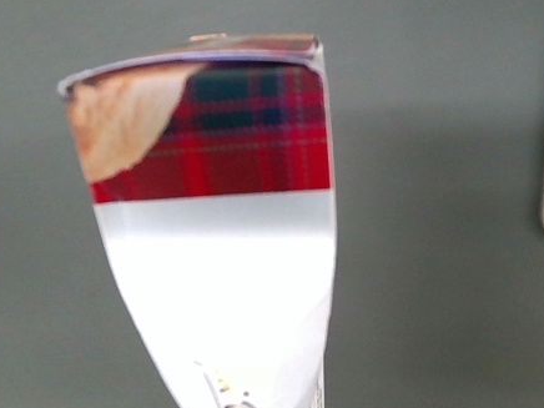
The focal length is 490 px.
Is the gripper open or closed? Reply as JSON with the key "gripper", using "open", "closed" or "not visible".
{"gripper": "not visible"}
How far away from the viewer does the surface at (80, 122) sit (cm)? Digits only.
8.2
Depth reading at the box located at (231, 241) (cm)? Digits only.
8.5
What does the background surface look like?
It is a plain, dull grey surface.
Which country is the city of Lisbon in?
Lisbon is in Portugal.
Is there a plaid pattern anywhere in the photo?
Yes, there is.
